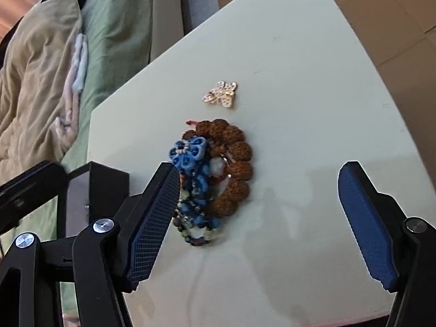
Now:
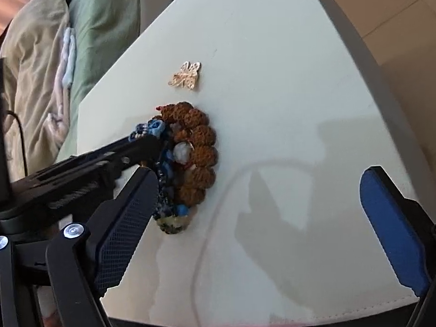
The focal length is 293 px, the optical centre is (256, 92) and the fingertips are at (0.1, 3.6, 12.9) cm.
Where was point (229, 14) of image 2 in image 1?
[268, 41]
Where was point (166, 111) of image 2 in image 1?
[201, 126]
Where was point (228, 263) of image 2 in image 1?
[251, 274]
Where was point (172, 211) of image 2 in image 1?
[205, 224]
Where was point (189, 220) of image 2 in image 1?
[220, 232]
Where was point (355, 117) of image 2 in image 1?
[387, 143]
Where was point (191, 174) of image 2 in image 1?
[227, 187]
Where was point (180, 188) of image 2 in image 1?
[213, 200]
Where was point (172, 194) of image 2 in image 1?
[205, 206]
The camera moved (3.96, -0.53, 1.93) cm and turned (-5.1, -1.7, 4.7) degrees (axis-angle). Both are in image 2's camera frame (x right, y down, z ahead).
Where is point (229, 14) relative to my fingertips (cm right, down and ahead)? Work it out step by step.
In image 1: (268, 41)
Lens distortion: small
Without the rotation = (268, 41) rotated by (5.1, 1.7, -4.7) degrees = (272, 12)
Parallax in x = 272 - 229 = 43 px
Pixels from centre = 272 - 256 = 16 px
Depth = (focal length * move right - pixels from centre * move ahead) / parallax = (293 * 3.96 - 16 * 1.93) / 43 = (1160.28 - 30.88) / 43 = 1129.4 / 43 = 26.3 cm
Right of the camera: about -2.5 cm
Down from the camera: about -7.2 cm
Offset = (right, down, depth) - fingertips = (-2.5, -7.2, 26.3) - (0.1, 3.6, 12.9) = (-2.6, -10.8, 13.4) cm
Would closing now pinch that exact spot? no
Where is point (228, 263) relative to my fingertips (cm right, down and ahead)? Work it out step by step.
In image 1: (251, 274)
Lens distortion: too large to triangulate
Depth: about 19.0 cm
Right of the camera: about -2.1 cm
Down from the camera: about 12.7 cm
Offset = (right, down, depth) - fingertips = (-2.1, 12.7, 19.0) - (0.1, 3.6, 12.9) = (-2.2, 9.1, 6.1) cm
Would closing now pinch that exact spot? no
